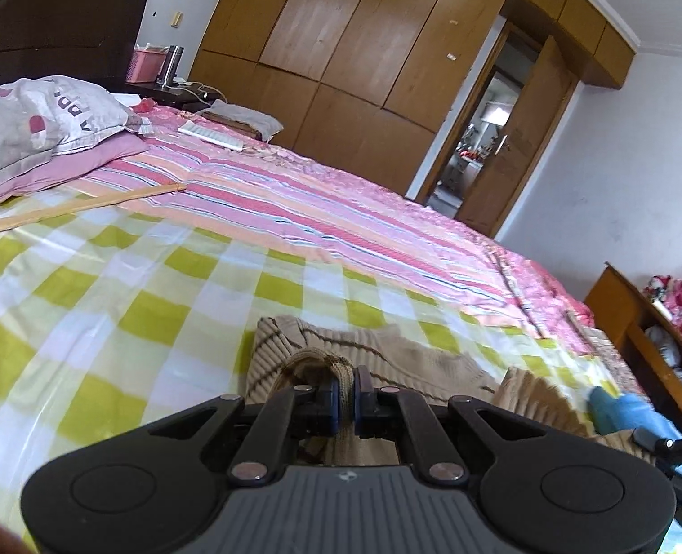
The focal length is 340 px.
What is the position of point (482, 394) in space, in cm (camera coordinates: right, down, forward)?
(16.9, 13.9, 36.0)

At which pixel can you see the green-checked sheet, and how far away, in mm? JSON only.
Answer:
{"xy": [97, 323], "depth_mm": 231}

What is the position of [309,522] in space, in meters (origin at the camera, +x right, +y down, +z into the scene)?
(-0.005, 0.041, 0.045)

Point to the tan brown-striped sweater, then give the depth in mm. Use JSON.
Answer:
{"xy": [389, 355], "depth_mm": 353}

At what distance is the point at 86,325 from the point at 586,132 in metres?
3.368

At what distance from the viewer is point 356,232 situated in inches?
26.86

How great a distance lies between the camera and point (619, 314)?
1206 mm

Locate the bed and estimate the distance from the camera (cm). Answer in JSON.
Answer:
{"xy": [119, 274], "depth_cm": 29.2}

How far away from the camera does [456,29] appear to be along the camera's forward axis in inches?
65.22

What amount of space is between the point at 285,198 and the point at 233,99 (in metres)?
1.633

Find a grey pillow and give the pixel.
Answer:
[38, 117]

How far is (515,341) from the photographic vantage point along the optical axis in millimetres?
551

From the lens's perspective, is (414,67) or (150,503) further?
(414,67)

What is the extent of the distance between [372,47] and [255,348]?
2.109m

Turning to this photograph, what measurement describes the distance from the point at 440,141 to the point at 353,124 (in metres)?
0.790

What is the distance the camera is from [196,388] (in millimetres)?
235

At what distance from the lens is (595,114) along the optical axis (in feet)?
6.866

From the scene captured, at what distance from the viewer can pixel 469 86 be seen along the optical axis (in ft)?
7.492

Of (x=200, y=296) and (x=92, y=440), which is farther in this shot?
(x=200, y=296)

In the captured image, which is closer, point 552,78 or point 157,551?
point 157,551

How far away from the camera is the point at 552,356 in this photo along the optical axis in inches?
22.51
